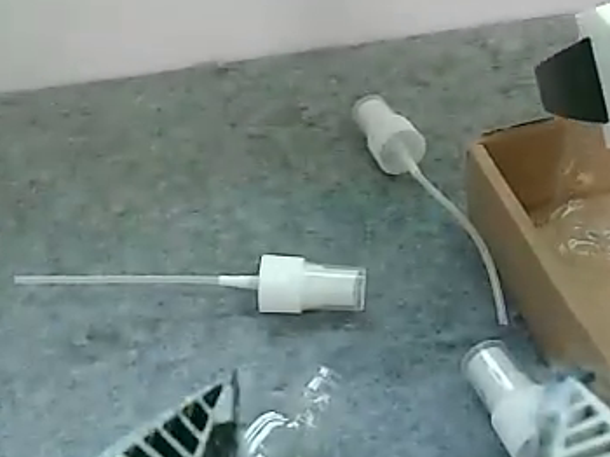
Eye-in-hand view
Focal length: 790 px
[request] closer one? the point at x=494, y=440 / the point at x=161, y=197
[reply] point at x=494, y=440
[request] please estimate depth for the point at x=405, y=400
In cm, please. Number only.
[reply] 28
[request] From where this photo was taken, how far away is the point at x=281, y=177? In cm, please. Number only.
[reply] 38
[request] What depth does the camera see the point at x=230, y=47 at? In cm, please. Number only.
[reply] 46
[request] farther from camera: the point at x=419, y=419 or the point at x=513, y=63?
[reply] point at x=513, y=63
